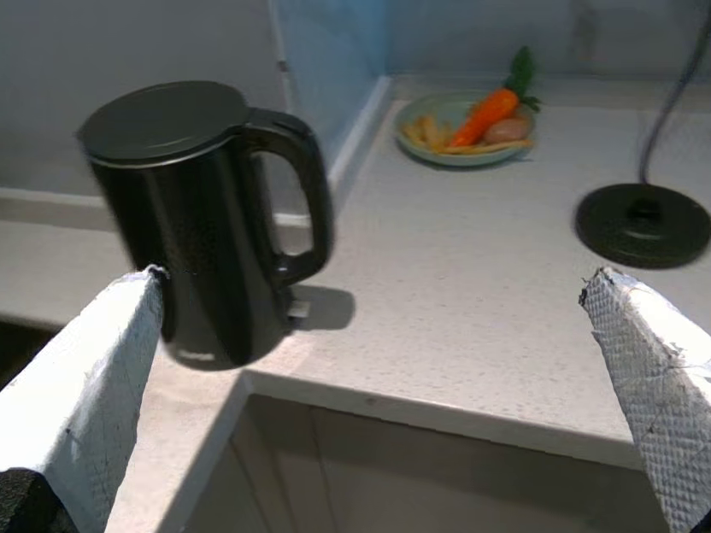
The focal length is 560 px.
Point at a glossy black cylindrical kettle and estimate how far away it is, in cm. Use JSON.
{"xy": [173, 142], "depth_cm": 39.8}
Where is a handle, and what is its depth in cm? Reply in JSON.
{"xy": [279, 133], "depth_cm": 40.2}
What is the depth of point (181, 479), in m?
0.463
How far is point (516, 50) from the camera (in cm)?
84.9
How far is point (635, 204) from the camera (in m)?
0.629
